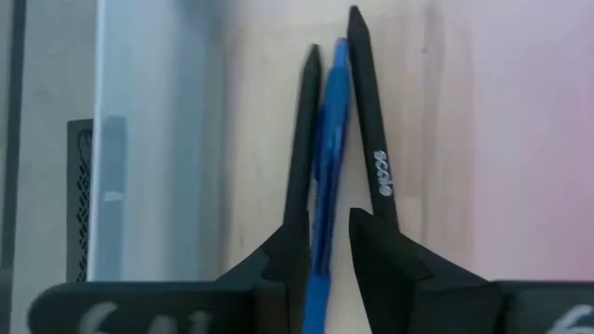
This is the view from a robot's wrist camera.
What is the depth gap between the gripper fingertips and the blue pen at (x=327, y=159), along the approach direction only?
1.9 cm

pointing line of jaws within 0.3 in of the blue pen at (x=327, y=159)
no

